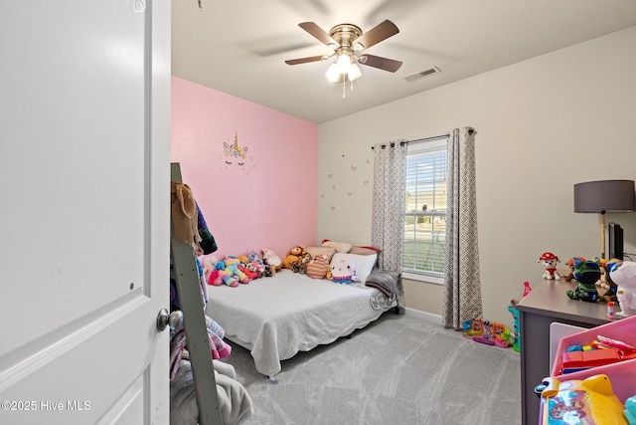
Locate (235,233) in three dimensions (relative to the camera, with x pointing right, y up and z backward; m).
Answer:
(-1.04, -0.26, -3.62)

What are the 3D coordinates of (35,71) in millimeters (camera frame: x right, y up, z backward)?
(-388, 194, -398)

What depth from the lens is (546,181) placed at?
8.58 ft

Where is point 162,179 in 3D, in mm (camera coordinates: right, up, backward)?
(-437, 92, -815)

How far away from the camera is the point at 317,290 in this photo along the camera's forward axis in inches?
119

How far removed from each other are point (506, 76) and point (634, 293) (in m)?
2.39

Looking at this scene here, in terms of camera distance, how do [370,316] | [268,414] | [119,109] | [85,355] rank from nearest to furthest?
[85,355] < [119,109] < [268,414] < [370,316]

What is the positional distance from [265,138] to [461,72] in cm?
242

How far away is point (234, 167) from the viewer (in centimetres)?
361

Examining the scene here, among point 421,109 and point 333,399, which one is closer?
point 333,399

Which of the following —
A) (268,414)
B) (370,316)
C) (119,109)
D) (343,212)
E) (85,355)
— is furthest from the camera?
(343,212)

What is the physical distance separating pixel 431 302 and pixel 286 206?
226 centimetres

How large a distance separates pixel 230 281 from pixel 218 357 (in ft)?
5.92

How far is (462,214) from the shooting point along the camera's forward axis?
300 cm

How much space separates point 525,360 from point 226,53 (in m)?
3.01

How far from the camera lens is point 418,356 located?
2.54 m

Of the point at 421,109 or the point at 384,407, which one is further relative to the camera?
the point at 421,109

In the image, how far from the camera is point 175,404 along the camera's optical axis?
117 cm

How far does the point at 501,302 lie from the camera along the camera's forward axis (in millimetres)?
2861

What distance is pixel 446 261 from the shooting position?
313 cm

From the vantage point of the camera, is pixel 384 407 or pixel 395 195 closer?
pixel 384 407

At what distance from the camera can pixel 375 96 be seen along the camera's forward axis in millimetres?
3510

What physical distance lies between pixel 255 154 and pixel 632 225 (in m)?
3.70
